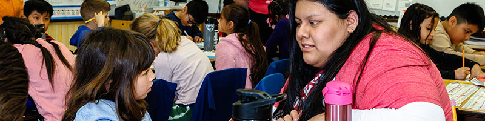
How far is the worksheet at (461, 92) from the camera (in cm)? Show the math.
Opposite edges: (456, 106), (479, 86)
Real span ≈ 15.8 cm
Span in pixels = √((479 - 456)² + (106 - 86)²) = 30 px
Focal length ≈ 400 px
Depth = focal length × real span / span in pixels = 400 × 15.8 / 30 = 210.7 cm
